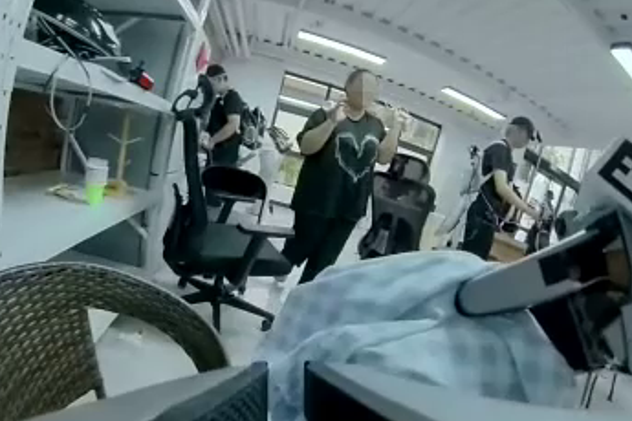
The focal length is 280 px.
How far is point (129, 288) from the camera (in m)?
0.477
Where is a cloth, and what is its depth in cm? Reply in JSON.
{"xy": [336, 183], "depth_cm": 153.8}
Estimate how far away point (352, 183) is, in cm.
154.9
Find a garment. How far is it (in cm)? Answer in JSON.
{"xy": [330, 237], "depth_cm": 165.2}
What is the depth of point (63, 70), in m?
0.443
